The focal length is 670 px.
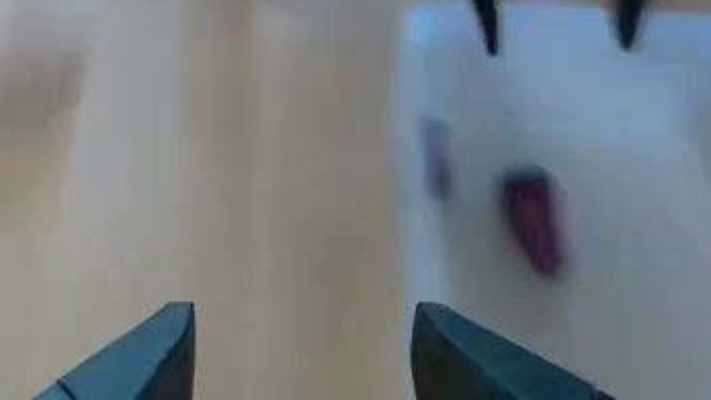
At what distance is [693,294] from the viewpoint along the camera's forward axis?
0.330 metres

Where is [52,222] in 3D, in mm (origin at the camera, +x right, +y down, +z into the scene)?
(-141, 10, 291)

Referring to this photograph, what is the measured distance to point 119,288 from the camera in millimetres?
279

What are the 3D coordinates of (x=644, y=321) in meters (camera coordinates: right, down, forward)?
(0.126, 0.054, 0.317)

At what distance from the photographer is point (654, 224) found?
1.145 ft

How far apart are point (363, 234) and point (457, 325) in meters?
0.219

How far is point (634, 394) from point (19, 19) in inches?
14.33

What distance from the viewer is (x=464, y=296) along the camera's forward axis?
30.8 centimetres

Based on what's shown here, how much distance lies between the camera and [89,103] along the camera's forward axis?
1.092 ft

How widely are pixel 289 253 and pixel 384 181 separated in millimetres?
64

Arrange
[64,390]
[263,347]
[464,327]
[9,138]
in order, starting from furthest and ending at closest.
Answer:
[9,138] → [263,347] → [464,327] → [64,390]

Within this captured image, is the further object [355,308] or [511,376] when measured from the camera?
[355,308]

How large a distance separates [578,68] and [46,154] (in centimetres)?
29.5

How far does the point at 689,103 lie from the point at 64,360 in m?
0.352

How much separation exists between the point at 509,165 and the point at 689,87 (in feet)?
0.420

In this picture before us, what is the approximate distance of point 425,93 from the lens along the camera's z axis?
1.229 ft

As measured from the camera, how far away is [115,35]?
362mm

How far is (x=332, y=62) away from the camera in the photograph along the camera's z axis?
1.236 feet

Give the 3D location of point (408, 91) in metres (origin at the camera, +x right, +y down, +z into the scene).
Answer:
(0.027, -0.059, 0.374)

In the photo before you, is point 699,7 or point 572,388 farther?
point 699,7

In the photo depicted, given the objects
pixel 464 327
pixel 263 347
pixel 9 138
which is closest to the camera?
pixel 464 327

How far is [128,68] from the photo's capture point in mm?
350
